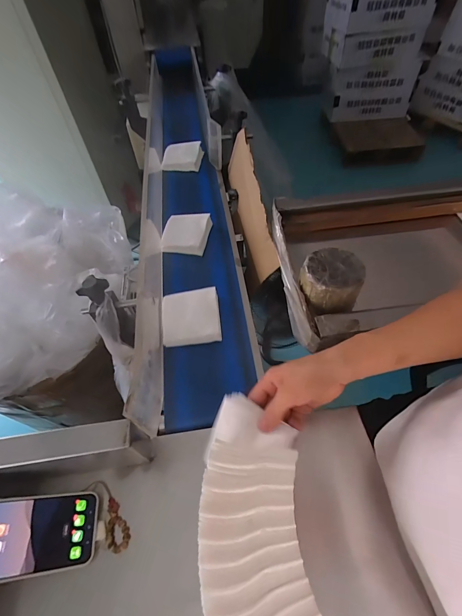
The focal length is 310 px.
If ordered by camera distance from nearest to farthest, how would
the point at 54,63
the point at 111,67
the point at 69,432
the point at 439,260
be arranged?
the point at 69,432
the point at 439,260
the point at 54,63
the point at 111,67

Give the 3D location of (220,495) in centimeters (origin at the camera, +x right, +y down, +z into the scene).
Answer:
(-1.1, 19.2, 31.6)

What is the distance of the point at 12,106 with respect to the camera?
129.9cm

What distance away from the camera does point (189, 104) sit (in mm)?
941

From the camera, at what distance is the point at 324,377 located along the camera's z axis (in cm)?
36.2

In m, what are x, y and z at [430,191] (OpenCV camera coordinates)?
(0.388, -0.226, 0.600)

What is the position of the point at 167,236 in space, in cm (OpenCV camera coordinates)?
(-13.5, -15.2, 65.8)

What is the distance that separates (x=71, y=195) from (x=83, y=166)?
179mm

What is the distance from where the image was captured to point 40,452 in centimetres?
33.8

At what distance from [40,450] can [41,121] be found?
1.54m

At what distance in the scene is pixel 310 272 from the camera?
17.69 inches

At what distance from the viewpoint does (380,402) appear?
1.902 ft

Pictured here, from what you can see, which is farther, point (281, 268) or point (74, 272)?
point (74, 272)

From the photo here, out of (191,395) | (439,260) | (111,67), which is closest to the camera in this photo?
(191,395)

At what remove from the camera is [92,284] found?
45.9cm

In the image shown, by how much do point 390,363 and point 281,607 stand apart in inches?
10.35

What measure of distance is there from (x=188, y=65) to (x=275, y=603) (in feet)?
4.50

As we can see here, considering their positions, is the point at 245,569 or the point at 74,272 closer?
the point at 245,569

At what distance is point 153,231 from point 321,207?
1.145 feet

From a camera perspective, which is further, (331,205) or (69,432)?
(331,205)

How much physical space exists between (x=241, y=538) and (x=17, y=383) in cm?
67.8

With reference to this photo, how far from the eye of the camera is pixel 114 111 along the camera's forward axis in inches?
60.85

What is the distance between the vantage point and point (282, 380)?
375 millimetres
